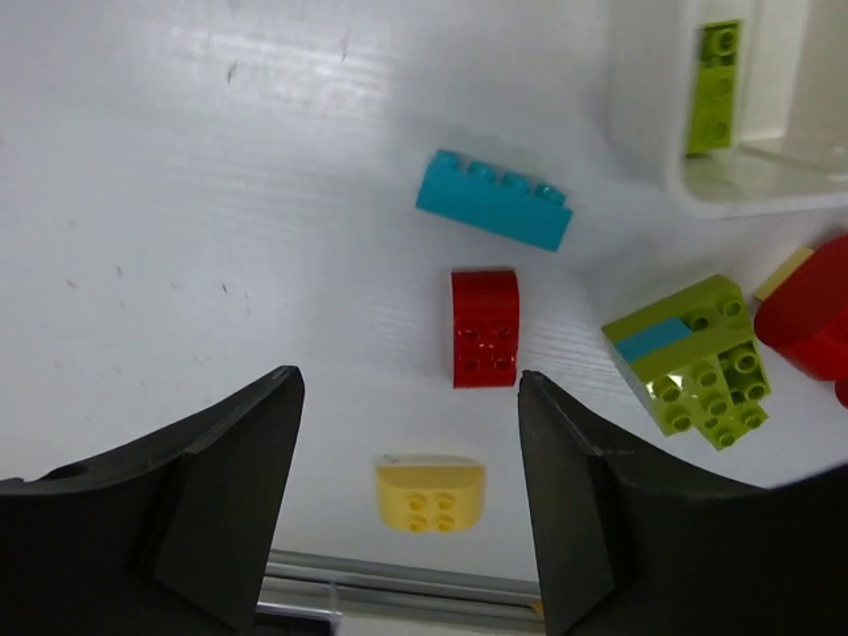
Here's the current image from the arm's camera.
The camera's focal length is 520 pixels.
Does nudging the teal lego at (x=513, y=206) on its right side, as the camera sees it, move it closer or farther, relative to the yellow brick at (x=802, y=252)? farther
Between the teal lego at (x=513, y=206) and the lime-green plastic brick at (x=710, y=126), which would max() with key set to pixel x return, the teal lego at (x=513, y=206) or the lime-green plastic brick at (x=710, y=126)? the lime-green plastic brick
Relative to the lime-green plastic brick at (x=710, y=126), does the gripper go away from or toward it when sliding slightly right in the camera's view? toward
